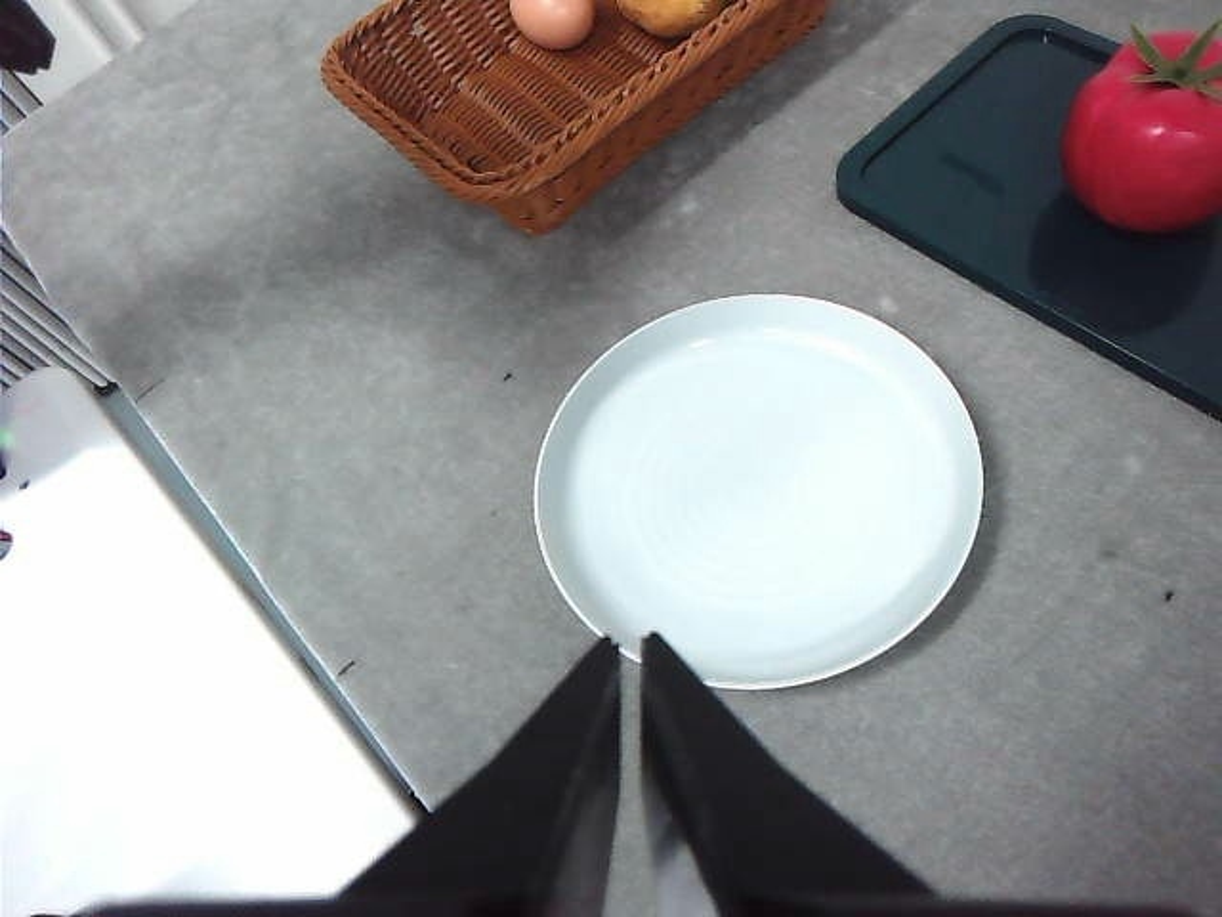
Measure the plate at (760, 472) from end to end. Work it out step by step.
Real size ≈ 18.4 cm
Endpoints: (535, 490), (982, 490)
Size in the image = 982 - 535 = 447 px
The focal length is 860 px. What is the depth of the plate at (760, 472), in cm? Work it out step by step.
Depth = focal length · real size / size in the image = 860 · 18.4 / 447 = 35.4 cm
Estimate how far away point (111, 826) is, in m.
0.364
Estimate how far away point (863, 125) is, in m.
0.468
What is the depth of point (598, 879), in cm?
9.9
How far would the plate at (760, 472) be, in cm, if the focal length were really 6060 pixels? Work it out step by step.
Depth = focal length · real size / size in the image = 6060 · 18.4 / 447 = 249.4 cm
